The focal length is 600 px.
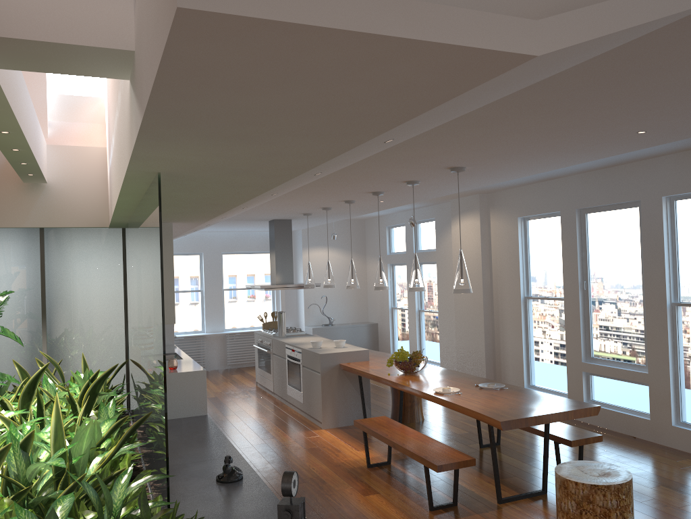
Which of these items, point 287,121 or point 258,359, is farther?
point 258,359

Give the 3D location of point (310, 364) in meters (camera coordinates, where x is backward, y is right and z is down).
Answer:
(-6.94, -0.41, 1.22)

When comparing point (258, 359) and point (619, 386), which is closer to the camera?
point (619, 386)

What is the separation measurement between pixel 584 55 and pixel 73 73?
6.37 ft

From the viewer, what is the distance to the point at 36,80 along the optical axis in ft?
19.6

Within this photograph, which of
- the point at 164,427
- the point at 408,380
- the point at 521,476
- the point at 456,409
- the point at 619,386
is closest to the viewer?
the point at 164,427

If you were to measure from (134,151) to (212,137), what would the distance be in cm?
41

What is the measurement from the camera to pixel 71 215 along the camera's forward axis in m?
6.00

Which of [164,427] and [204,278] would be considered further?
[204,278]

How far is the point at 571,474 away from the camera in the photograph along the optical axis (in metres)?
3.81

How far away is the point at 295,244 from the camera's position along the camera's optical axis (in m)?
11.5

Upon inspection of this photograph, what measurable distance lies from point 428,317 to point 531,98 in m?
7.11

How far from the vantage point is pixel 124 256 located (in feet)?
20.6

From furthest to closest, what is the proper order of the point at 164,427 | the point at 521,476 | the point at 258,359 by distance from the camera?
the point at 258,359
the point at 521,476
the point at 164,427

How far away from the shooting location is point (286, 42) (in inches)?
53.3

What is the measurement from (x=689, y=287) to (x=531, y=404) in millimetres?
2200

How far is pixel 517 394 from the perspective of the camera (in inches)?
190

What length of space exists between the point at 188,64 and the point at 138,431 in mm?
4060

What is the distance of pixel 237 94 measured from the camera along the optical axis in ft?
5.70

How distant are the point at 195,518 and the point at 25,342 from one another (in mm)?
4446

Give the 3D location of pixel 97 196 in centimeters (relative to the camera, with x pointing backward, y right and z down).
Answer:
(-611, -253, -64)

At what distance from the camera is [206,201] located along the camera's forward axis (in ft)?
13.9

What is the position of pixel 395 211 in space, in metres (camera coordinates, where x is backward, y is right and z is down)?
(-10.05, 0.84, -0.81)
